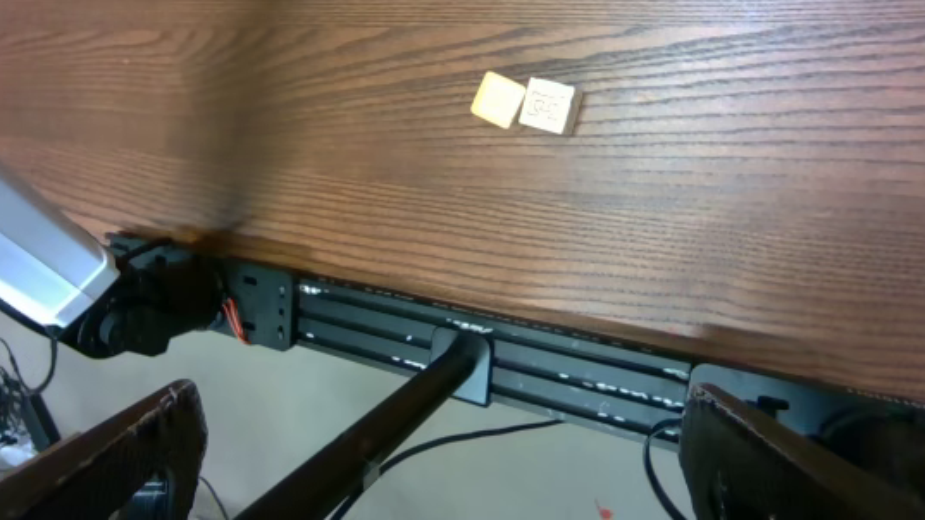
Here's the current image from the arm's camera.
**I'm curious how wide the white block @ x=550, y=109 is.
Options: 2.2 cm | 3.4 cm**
3.4 cm

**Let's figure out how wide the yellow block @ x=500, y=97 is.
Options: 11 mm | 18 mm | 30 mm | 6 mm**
30 mm

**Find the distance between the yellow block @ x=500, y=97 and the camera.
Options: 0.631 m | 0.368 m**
0.368 m

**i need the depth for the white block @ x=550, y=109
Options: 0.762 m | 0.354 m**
0.354 m

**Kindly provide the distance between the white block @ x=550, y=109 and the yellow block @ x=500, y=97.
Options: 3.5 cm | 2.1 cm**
3.5 cm

